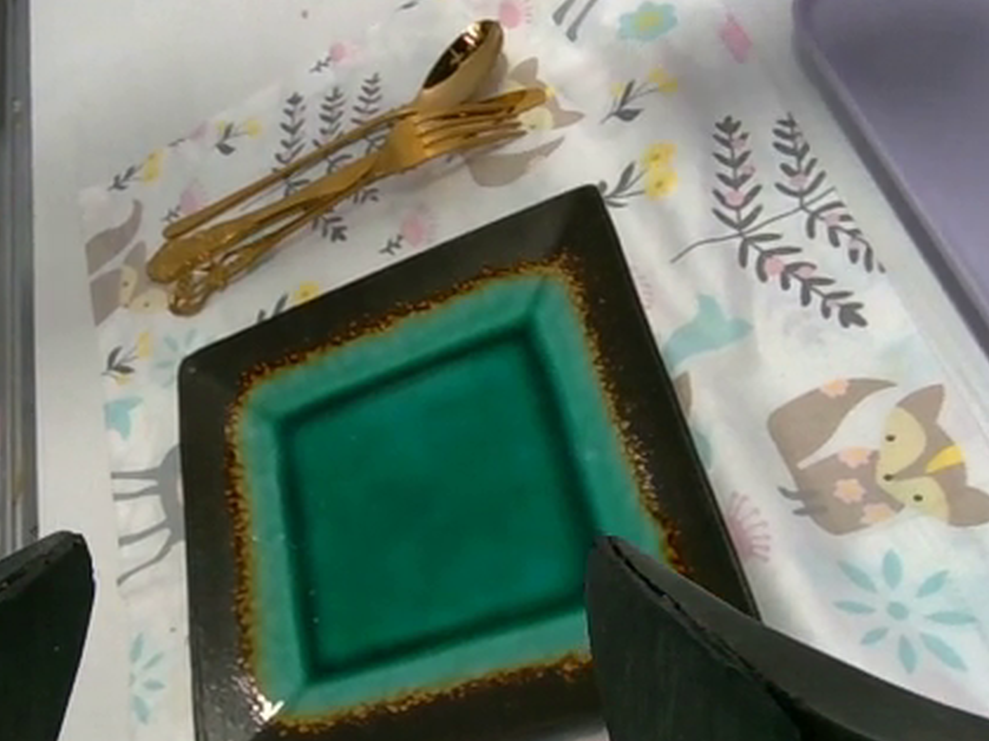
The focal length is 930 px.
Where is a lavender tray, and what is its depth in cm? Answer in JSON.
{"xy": [966, 27], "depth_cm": 35.0}
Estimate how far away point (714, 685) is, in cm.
9.5
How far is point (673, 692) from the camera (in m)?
0.108
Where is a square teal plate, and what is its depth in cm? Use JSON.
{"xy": [414, 451], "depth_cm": 37.9}
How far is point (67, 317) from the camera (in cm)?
52.7
